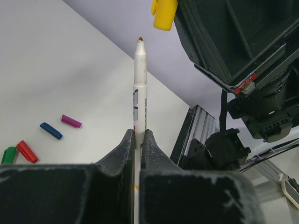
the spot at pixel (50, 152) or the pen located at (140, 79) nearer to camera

pen located at (140, 79)

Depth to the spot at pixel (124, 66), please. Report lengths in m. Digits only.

0.602

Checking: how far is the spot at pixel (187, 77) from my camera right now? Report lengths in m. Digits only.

0.666

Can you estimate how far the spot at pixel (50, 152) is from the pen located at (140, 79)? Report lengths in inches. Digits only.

10.8

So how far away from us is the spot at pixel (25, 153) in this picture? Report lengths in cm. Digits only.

28.9

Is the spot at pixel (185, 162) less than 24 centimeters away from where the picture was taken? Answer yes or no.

No.

